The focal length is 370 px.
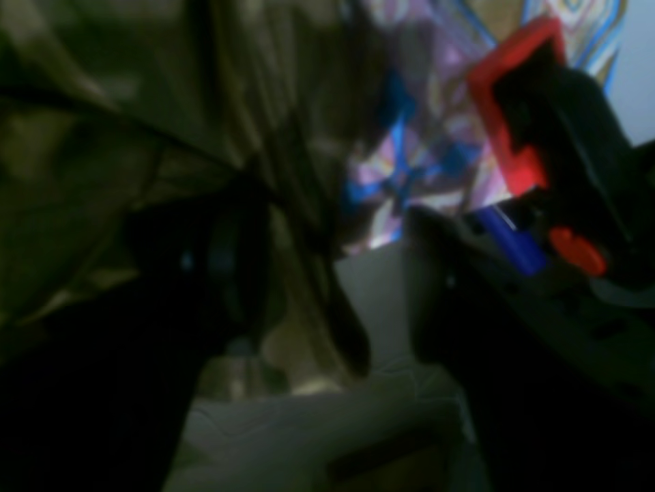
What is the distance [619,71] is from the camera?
14.0cm

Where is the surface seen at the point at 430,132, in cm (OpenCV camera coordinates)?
(3.3, -3.6, 11.9)

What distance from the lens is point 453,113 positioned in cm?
11.8

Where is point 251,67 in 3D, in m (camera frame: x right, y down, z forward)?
(-0.020, -0.046, 0.097)

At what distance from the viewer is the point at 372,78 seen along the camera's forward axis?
10.9cm

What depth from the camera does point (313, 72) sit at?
4.05 inches

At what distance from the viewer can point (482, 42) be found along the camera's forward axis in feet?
0.365

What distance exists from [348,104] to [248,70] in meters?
0.029

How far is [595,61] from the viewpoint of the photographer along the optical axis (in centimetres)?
13.3

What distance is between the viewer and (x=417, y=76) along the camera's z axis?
111 mm

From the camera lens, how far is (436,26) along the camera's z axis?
106 millimetres

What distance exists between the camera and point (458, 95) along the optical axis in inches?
4.53

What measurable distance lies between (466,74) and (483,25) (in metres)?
0.014

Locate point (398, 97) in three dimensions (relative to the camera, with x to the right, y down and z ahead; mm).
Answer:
(22, -45, 113)

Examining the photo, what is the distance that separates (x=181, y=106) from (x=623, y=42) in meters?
0.154
